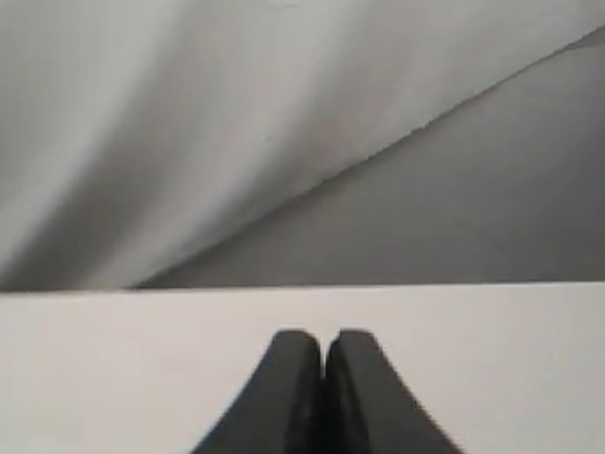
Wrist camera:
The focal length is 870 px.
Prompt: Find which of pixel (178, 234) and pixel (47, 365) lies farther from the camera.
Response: pixel (178, 234)

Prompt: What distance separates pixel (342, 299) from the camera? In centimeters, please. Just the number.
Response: 76.2

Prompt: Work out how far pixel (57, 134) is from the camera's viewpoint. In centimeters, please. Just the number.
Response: 112.4

